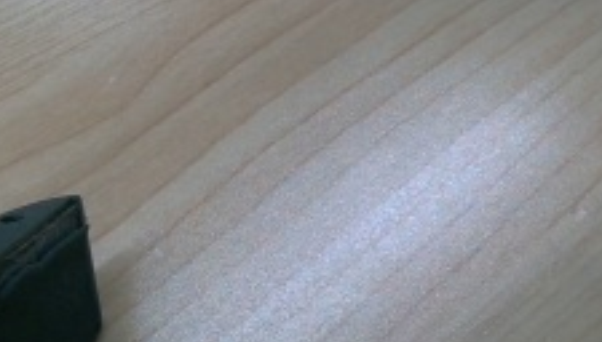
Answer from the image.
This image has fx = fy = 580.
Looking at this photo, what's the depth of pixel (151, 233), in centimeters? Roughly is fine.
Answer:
The depth is 11 cm.
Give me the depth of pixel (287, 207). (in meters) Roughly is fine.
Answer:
Looks like 0.11 m.
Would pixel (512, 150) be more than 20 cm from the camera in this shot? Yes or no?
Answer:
No.
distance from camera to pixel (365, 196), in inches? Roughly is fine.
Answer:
Maybe 4 in.
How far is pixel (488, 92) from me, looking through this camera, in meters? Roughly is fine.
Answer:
Roughly 0.12 m.
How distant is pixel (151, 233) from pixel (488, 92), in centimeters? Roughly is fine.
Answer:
It's about 7 cm.
